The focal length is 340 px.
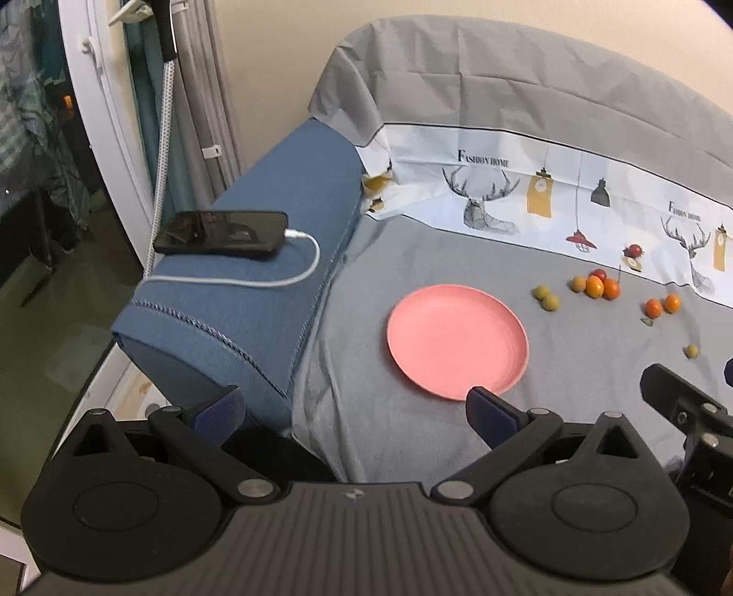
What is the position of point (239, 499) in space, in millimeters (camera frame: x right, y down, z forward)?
(-23, 37, 55)

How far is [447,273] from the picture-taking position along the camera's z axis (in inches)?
22.47

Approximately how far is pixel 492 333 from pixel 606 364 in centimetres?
20.3

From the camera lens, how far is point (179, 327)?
292mm

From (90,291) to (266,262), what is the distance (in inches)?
48.74

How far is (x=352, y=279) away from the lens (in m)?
0.534

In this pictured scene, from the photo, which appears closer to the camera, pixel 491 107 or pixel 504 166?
pixel 491 107

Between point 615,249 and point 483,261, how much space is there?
14.16 inches

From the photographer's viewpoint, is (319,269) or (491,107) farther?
(491,107)

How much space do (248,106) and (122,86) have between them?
0.426 metres

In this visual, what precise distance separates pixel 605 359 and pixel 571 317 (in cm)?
9.6

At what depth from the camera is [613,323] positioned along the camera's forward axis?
474mm

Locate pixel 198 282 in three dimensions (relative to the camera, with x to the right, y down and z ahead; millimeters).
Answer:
(-167, -25, 330)

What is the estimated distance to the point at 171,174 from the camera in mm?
746

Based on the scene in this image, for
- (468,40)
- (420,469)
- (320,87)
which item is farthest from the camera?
(320,87)

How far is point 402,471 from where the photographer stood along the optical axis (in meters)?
0.347

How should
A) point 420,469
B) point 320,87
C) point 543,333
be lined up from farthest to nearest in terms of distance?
1. point 320,87
2. point 543,333
3. point 420,469

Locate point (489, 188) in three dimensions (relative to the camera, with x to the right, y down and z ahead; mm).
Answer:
(301, -268, 703)

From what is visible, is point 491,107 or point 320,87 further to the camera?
point 320,87

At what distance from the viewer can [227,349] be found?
0.299m

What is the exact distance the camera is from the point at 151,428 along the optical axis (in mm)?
80

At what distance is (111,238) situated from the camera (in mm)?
1107

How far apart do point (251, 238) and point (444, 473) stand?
1.129 feet
